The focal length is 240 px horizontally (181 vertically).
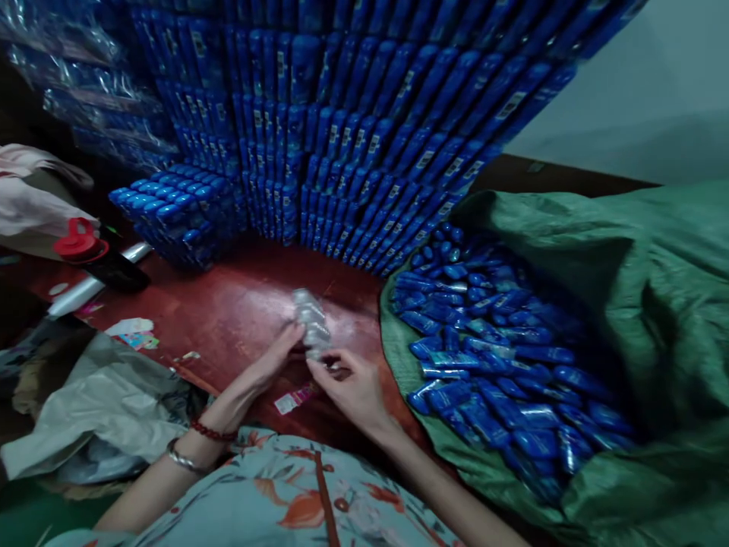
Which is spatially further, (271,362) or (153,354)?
(153,354)

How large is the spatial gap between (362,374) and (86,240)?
0.462 m

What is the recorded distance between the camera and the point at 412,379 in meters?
0.433

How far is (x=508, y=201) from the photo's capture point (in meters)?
0.492

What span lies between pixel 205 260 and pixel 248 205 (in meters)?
0.183

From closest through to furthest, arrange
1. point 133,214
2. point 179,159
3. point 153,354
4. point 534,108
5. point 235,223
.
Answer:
point 534,108
point 133,214
point 153,354
point 179,159
point 235,223

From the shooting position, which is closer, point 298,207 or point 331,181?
point 331,181

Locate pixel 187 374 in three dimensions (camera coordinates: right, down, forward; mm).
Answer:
(-286, 222, 334)

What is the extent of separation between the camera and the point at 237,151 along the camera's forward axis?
362 mm

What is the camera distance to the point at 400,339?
0.463 m

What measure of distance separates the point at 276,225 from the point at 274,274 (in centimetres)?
14.3

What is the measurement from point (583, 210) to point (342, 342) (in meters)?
0.454

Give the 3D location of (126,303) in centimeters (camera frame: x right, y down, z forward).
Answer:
(-46.4, 7.9, 36.9)

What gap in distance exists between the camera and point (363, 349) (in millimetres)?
447

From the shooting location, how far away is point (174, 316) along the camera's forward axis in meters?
0.381

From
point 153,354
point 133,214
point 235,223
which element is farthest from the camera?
point 235,223

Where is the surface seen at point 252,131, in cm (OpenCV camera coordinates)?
(-16.6, -28.5, 32.5)

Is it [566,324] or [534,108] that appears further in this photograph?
[566,324]

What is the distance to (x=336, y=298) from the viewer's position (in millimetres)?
504

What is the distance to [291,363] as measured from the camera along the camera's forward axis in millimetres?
381

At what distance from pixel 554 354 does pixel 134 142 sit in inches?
33.50

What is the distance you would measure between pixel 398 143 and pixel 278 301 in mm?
386

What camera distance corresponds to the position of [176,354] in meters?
0.346
